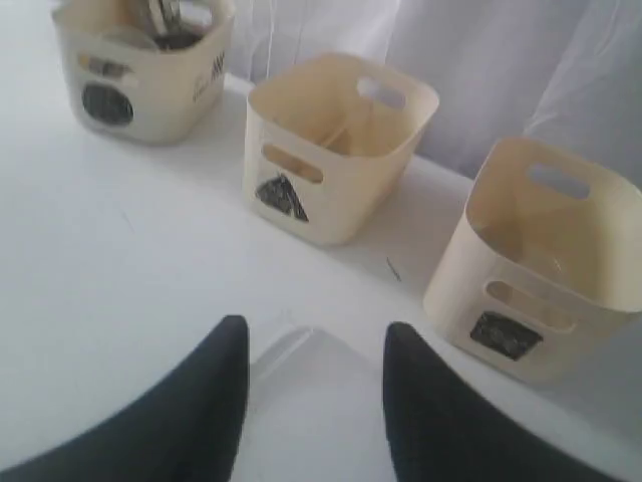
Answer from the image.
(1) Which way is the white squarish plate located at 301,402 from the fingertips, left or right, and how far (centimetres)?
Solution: 1.3 centimetres left.
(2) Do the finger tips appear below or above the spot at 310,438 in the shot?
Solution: Above.
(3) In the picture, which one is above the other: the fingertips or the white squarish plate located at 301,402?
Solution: The fingertips.
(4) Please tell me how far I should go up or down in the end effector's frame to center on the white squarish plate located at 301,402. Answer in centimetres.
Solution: 23.6 centimetres down.
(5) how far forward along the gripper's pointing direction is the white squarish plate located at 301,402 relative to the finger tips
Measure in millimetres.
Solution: Roughly 262 millimetres.
